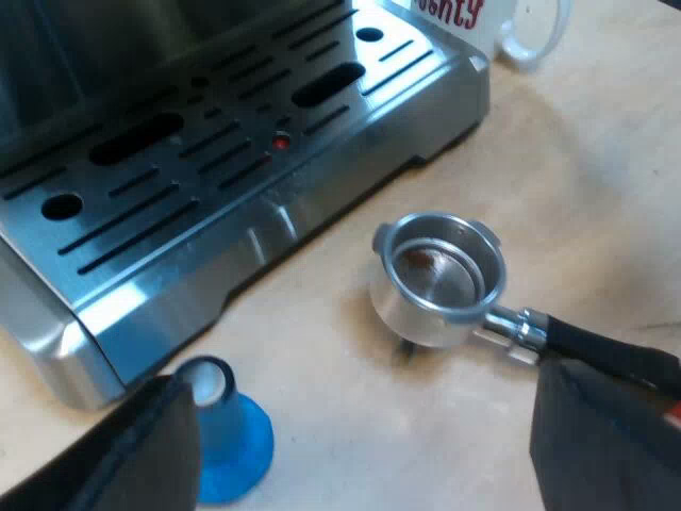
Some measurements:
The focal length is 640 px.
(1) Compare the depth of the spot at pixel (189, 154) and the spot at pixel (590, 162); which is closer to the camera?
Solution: spot at pixel (189, 154)
